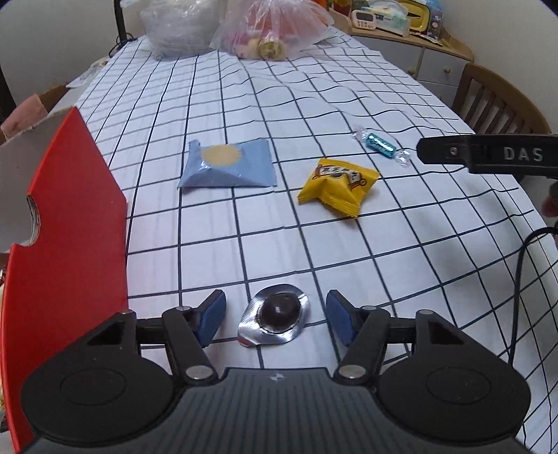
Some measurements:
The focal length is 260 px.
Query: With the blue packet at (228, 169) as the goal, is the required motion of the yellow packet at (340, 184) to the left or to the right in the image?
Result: left
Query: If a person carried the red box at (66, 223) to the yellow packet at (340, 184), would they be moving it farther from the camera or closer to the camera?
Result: farther
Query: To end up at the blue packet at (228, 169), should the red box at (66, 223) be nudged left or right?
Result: right
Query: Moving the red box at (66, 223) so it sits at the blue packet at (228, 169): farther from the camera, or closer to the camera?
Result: farther
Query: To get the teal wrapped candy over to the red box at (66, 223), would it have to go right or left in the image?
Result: left
